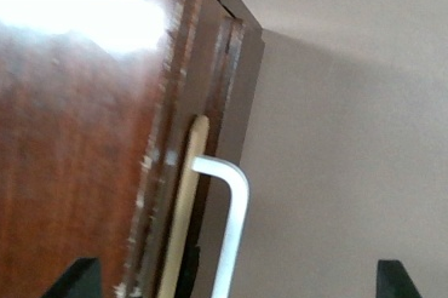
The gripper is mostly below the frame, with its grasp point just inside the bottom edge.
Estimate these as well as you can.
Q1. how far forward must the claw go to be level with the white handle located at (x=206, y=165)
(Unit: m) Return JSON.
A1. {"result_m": 0.07}

